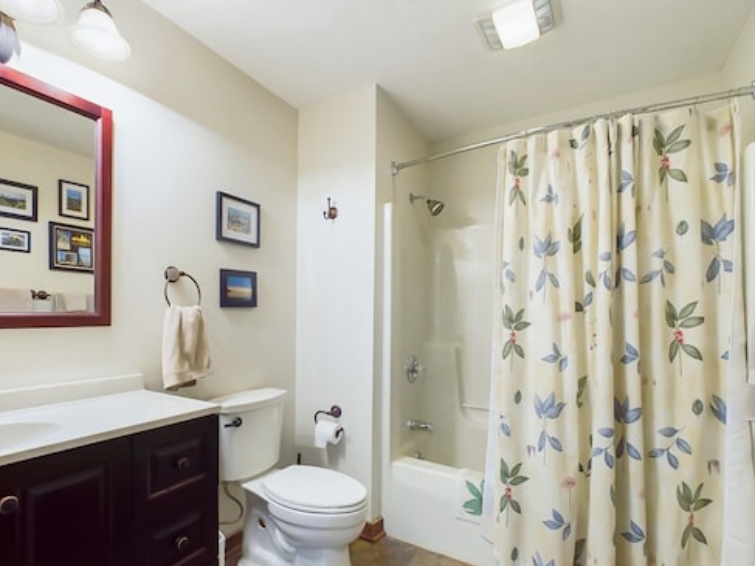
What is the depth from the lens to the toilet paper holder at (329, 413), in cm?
223.8
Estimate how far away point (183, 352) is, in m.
1.642
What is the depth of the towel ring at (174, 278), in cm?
171.4
